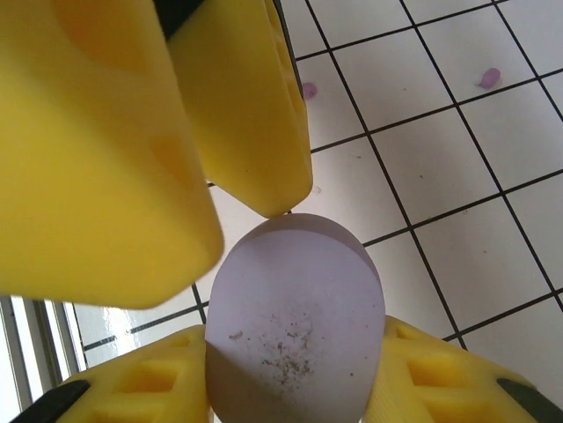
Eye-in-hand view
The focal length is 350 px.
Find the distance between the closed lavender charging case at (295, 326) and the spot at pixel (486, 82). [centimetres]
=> 38.2 cm
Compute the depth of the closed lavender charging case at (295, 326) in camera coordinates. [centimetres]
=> 7.4 cm
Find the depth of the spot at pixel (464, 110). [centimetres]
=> 35.0 cm
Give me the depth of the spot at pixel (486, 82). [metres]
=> 0.352 m
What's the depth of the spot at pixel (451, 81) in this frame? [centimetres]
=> 35.8 cm
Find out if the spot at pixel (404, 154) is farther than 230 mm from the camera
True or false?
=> true
